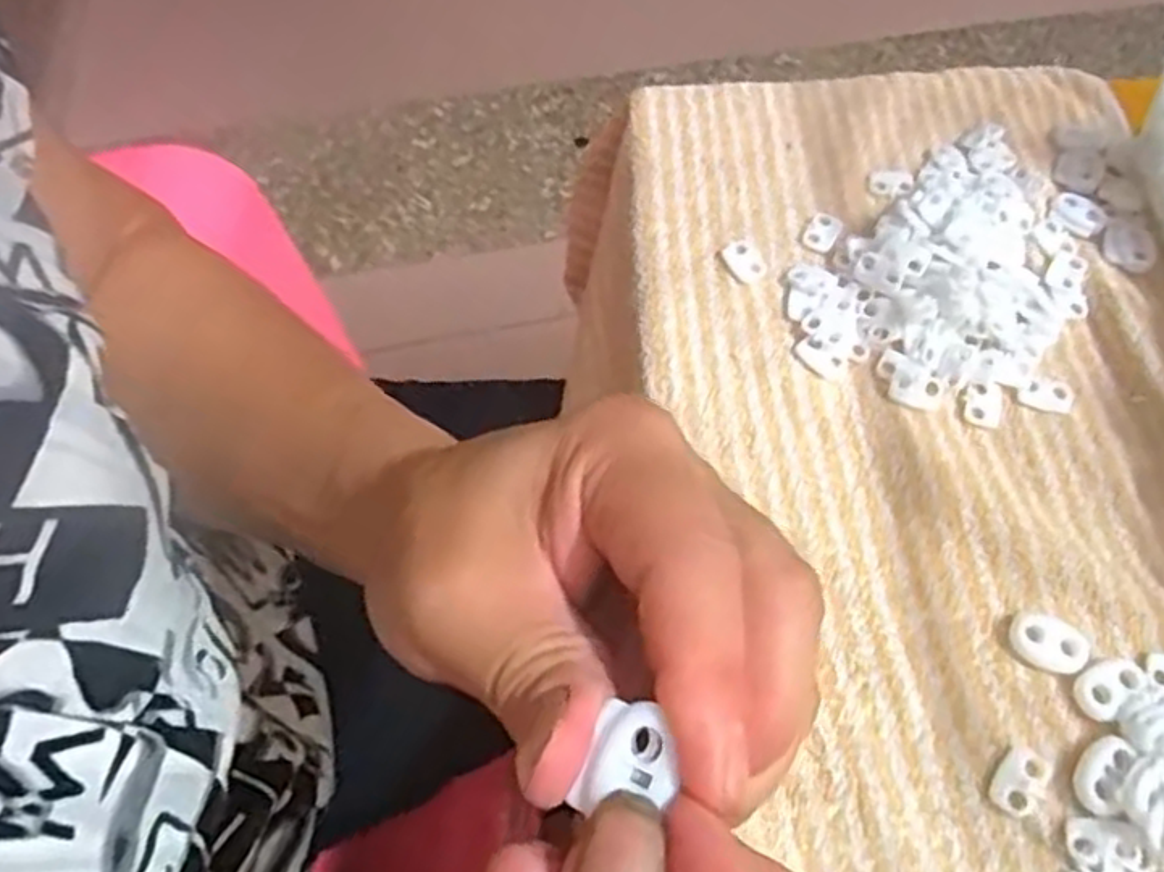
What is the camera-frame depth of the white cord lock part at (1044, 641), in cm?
27.6
